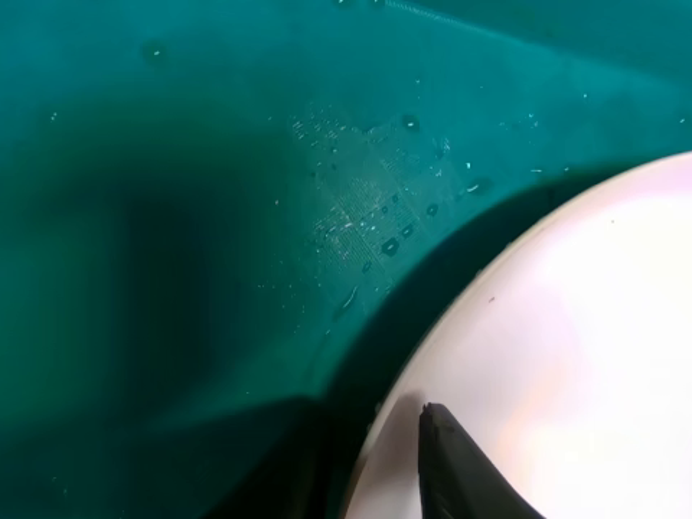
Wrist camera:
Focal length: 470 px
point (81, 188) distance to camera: 9 cm.
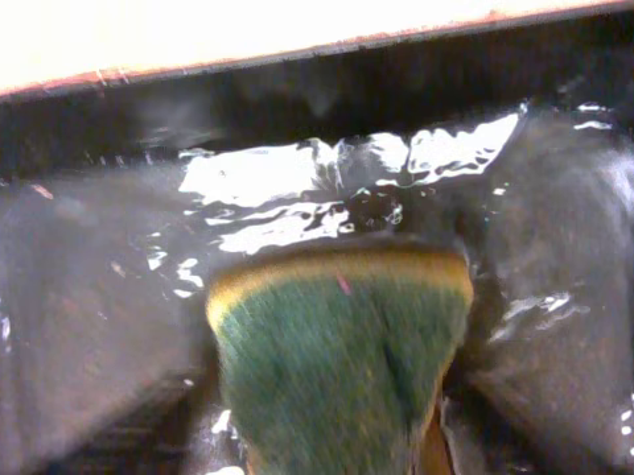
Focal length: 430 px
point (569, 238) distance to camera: 10 cm.
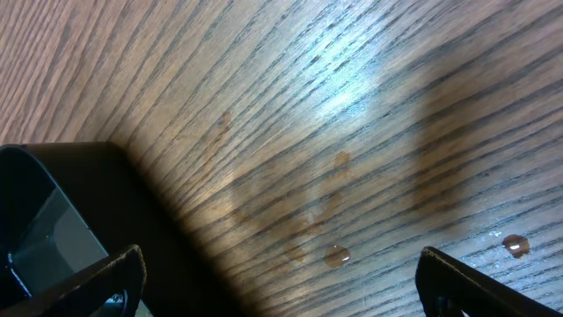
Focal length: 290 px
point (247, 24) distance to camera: 12 cm.
